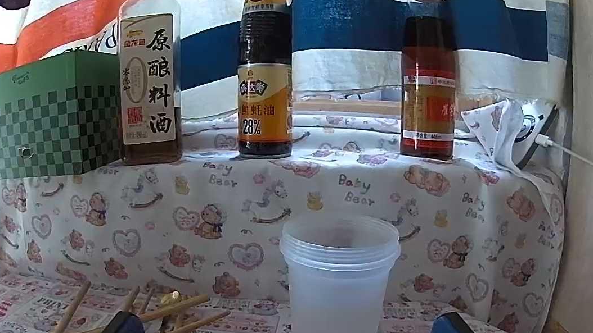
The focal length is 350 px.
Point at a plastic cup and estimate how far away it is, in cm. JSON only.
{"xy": [340, 260], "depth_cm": 24.1}
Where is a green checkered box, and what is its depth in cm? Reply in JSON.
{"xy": [49, 113], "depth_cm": 29.5}
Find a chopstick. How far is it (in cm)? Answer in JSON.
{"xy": [84, 291], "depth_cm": 35.6}
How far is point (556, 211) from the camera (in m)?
0.287
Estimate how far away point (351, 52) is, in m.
0.304
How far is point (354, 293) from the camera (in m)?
0.250
